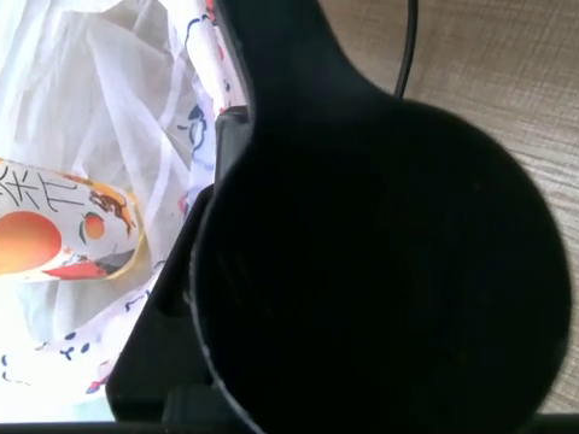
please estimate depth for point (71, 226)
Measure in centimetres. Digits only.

21.4

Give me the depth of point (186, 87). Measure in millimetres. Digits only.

268

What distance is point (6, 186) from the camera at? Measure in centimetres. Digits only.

18.6

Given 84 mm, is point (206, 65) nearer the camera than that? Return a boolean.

False

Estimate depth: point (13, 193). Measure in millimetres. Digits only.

188

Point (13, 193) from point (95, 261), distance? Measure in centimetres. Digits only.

6.6

